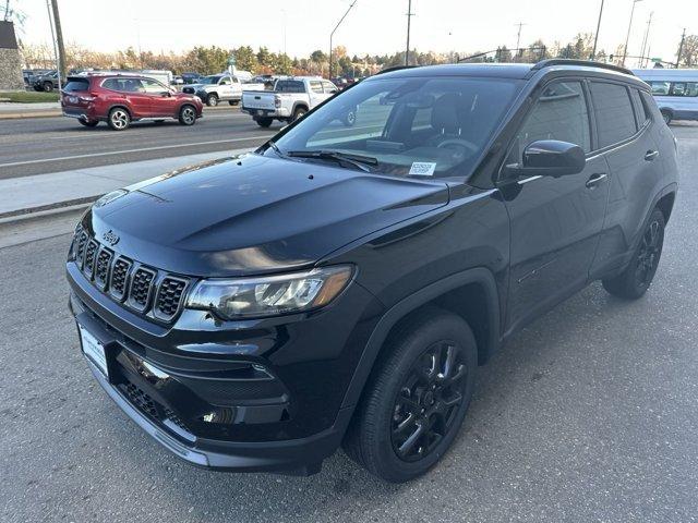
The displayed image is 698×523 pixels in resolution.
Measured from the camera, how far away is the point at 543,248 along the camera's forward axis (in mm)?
2924

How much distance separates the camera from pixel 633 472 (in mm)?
2586

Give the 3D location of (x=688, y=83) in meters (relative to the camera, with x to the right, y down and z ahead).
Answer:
(14.83, -7.78, 23.80)

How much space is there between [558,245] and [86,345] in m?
2.48

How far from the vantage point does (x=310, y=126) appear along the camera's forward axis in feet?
11.8

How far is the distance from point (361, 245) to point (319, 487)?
1.20 metres

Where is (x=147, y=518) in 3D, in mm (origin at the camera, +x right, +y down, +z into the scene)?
(-846, 1080, 2293)

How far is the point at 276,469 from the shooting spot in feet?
6.54

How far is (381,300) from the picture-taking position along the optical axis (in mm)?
2029

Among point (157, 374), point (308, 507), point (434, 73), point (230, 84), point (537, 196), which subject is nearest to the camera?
point (157, 374)

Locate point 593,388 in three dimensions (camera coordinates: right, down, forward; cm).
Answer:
(148, 77, 330)

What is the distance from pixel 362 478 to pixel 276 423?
31.8 inches

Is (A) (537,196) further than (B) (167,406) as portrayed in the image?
Yes

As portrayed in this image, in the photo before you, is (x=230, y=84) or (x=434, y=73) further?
(x=230, y=84)

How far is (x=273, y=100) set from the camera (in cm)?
1866

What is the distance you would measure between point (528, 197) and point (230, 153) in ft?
33.8

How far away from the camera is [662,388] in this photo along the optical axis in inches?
130

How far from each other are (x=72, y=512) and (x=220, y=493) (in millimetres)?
615

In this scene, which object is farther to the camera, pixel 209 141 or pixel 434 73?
pixel 209 141

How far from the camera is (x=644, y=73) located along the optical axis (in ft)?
82.2

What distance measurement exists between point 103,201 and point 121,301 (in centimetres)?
81

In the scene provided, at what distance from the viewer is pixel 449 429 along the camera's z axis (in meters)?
2.64

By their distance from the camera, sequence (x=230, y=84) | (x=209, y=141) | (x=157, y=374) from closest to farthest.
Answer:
(x=157, y=374) < (x=209, y=141) < (x=230, y=84)
